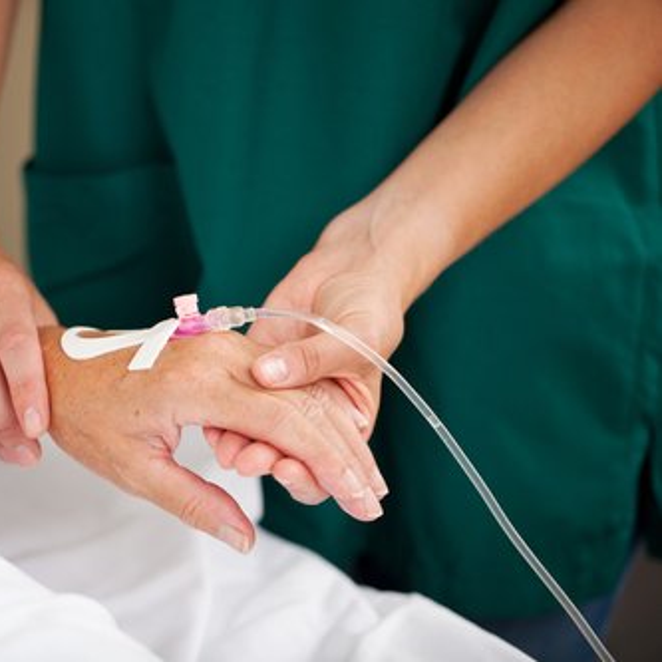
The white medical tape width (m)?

About 0.015 meters.

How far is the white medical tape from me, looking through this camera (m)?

About 0.695 meters.

